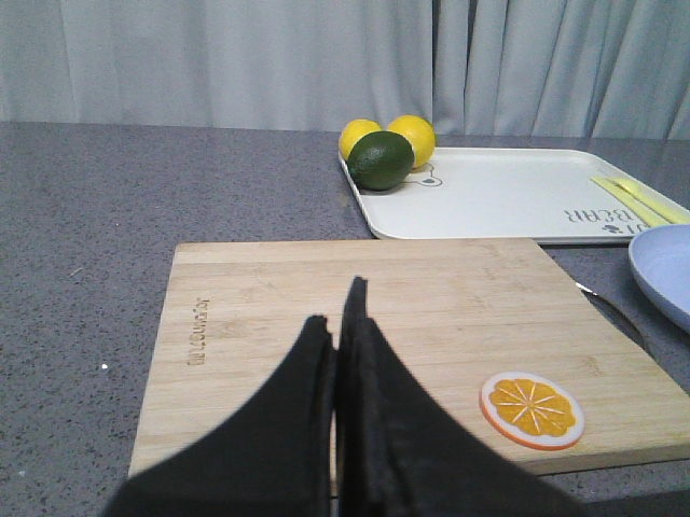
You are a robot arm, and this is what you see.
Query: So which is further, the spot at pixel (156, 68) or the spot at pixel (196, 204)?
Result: The spot at pixel (156, 68)
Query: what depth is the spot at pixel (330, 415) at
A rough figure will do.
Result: About 0.10 m
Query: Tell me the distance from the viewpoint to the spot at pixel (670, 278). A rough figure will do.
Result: About 0.48 m
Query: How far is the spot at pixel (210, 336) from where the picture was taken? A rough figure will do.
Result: About 0.35 m
